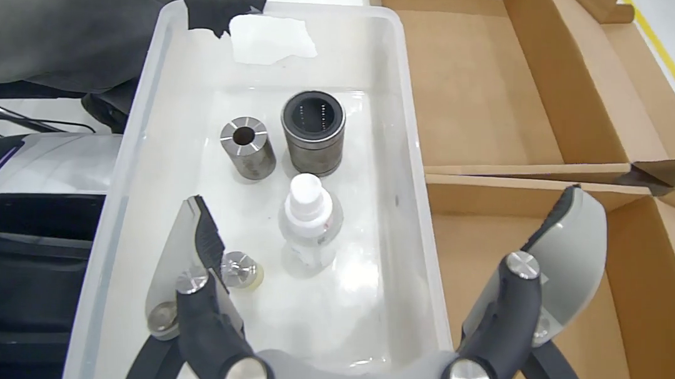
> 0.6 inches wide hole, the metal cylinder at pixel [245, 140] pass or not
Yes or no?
No.
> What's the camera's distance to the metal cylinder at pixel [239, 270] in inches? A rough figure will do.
9 inches.
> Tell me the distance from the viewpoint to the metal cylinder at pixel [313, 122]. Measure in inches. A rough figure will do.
11 inches.
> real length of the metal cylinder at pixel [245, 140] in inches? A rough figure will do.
2 inches.
